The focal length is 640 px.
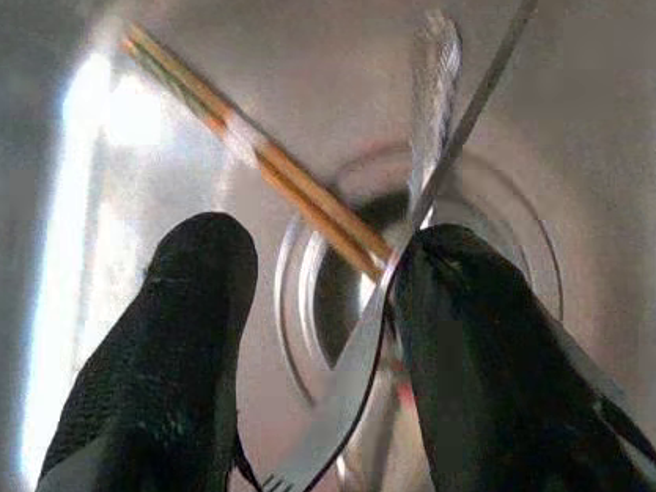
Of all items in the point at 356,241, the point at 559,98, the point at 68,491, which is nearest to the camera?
the point at 68,491

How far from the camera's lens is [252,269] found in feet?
0.312

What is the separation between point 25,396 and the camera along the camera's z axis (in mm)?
290

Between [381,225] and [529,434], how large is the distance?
0.169 meters

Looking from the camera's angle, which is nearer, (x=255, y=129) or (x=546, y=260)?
(x=546, y=260)

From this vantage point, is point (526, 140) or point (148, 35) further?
point (148, 35)

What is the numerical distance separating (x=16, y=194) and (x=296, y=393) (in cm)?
16.0

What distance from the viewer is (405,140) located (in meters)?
0.225

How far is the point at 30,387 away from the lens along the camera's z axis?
0.291 m

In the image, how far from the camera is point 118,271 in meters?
0.290

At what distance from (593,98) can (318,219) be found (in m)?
0.101

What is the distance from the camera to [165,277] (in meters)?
0.079

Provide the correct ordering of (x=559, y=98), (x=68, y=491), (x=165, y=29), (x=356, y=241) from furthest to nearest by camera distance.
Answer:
(x=165, y=29) > (x=356, y=241) > (x=559, y=98) > (x=68, y=491)

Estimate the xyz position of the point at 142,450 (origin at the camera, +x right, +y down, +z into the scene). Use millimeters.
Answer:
(-17, 19, 58)

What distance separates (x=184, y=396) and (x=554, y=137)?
165 millimetres

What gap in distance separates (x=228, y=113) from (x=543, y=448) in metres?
0.224

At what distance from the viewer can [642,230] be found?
0.189m

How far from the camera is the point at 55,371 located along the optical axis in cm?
29.4

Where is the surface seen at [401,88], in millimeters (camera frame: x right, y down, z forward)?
(26, -56, 226)

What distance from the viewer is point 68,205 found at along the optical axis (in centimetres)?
29.7

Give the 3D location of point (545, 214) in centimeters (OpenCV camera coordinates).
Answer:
(6.4, -1.0, 19.7)
